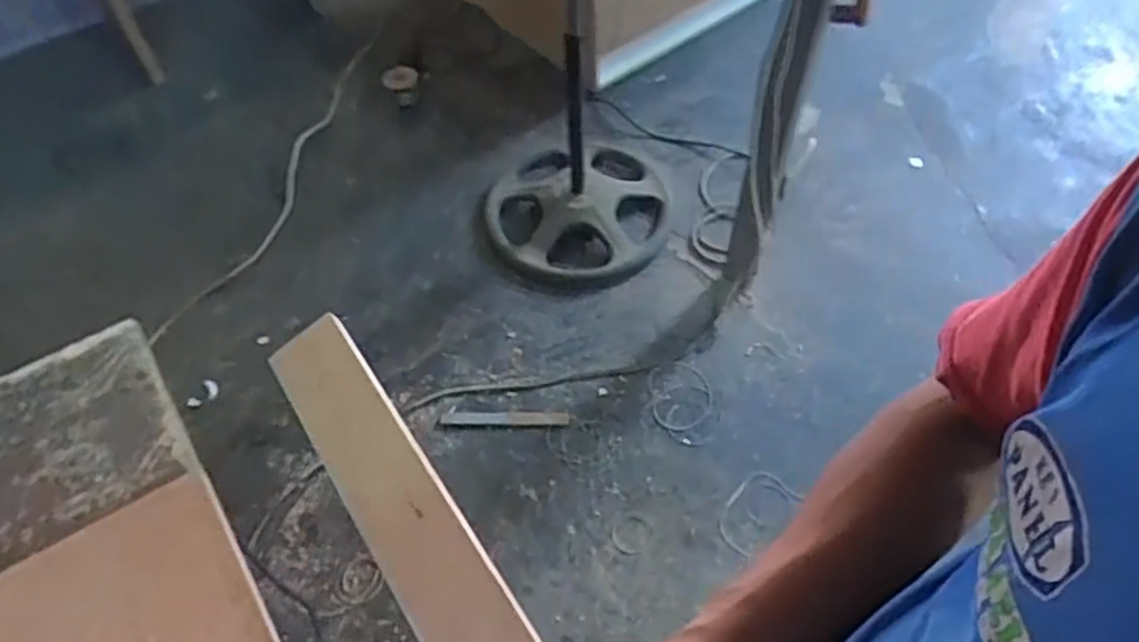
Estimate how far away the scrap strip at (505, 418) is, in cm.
164.2
